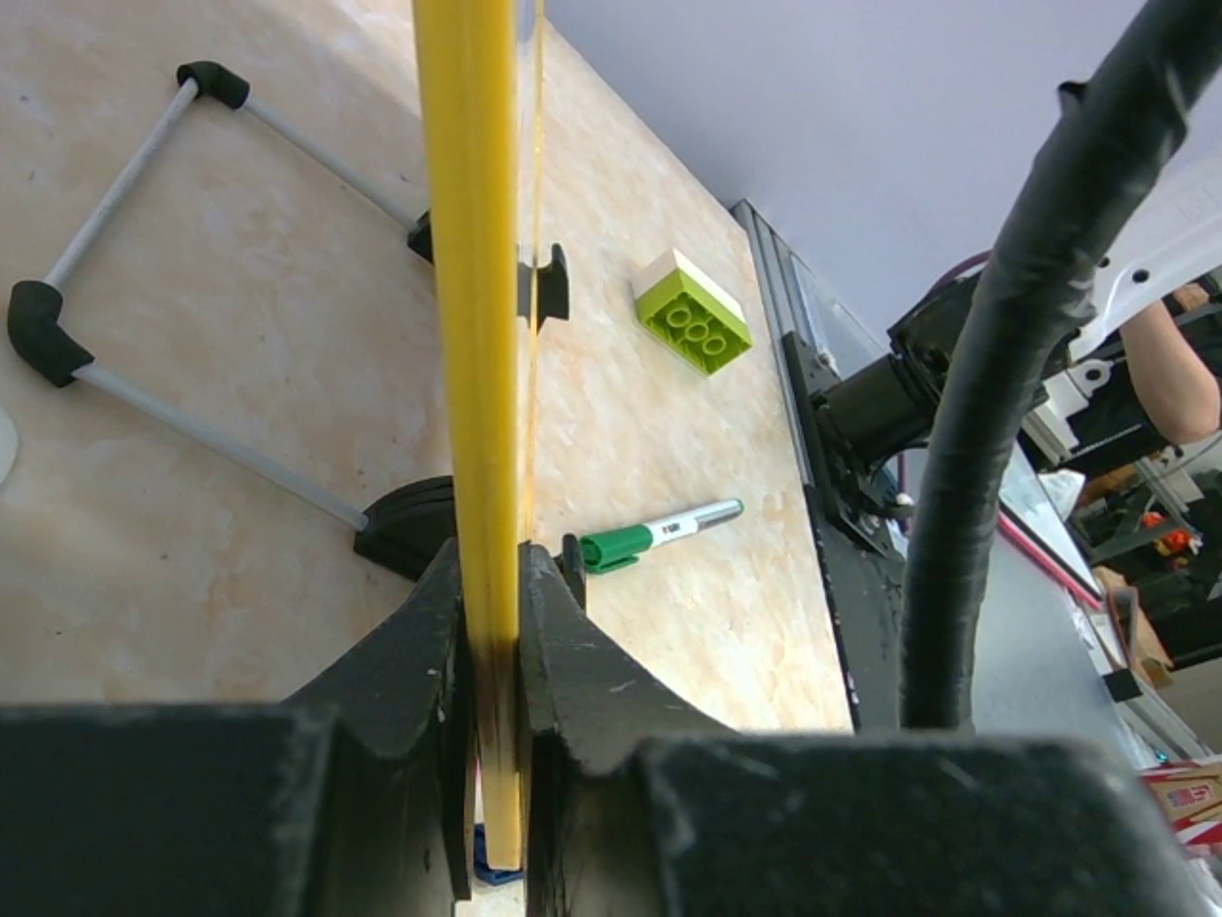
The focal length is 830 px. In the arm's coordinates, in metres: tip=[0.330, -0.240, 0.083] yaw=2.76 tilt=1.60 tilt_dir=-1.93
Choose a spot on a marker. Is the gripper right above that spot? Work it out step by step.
Marker: at (611, 549)
Spot straight below the gripper: (298, 705)
Error right in the image ≈ 0.109 m
Error up in the image ≈ 0.092 m
Image right, in the arm's axes = (cos(yaw), sin(yaw)) = (cos(2.76), sin(2.76)) = (-0.928, 0.372)
Image up, in the arm's axes = (-sin(yaw), cos(yaw)) = (-0.372, -0.928)
Move = error right · image right + error up · image up = 0.109 · (-0.928, 0.372) + 0.092 · (-0.372, -0.928) = (-0.135, -0.045) m
New position = tip + move = (0.330, -0.240) + (-0.135, -0.045) = (0.195, -0.285) m
Distance to move = √((-0.135)² + (-0.045)²) = 0.142 m
Lined up (within 0.02 m)? 0.142 ≥ 0.02, so no
